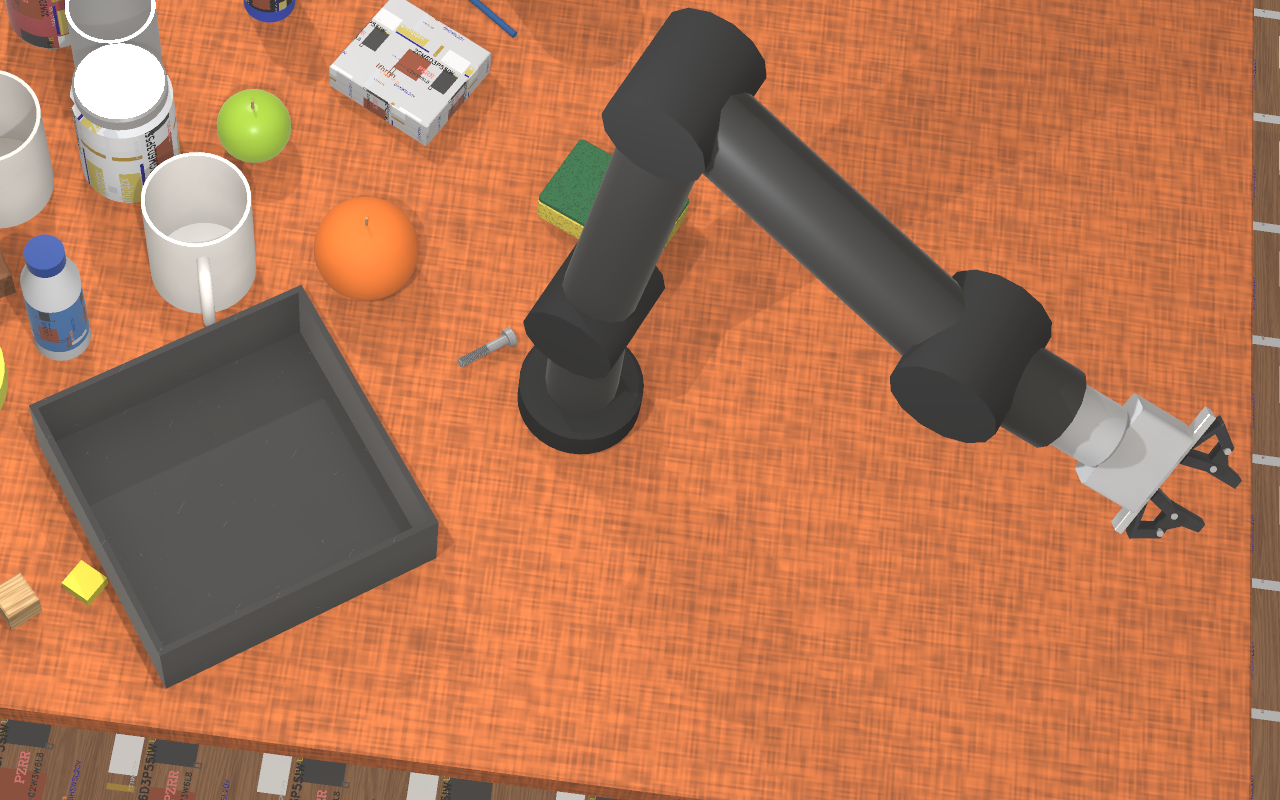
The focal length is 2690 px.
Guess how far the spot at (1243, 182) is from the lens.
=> ~2.29 m
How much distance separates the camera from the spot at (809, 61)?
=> ~2.31 m
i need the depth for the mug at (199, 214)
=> ~2.17 m
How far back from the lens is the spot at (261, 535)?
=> ~2.06 m
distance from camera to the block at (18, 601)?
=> ~2.00 m
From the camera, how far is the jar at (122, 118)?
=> ~2.07 m
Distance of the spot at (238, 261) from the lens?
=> ~2.10 m
